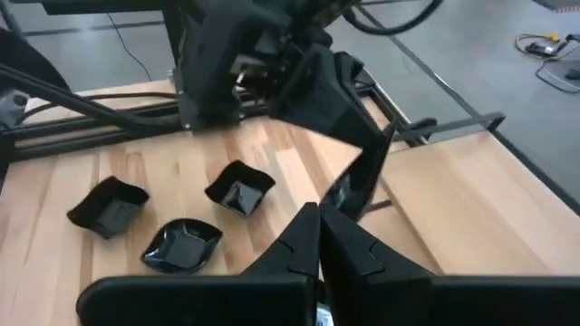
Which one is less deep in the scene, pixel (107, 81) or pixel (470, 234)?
pixel (470, 234)
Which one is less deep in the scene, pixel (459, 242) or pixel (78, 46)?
pixel (459, 242)
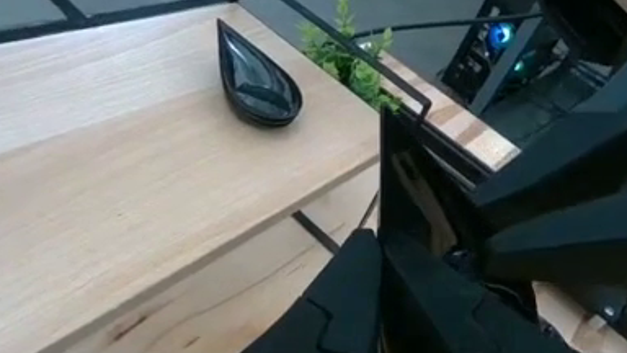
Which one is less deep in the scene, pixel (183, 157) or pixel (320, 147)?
pixel (183, 157)
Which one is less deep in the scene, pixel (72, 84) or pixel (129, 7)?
pixel (72, 84)
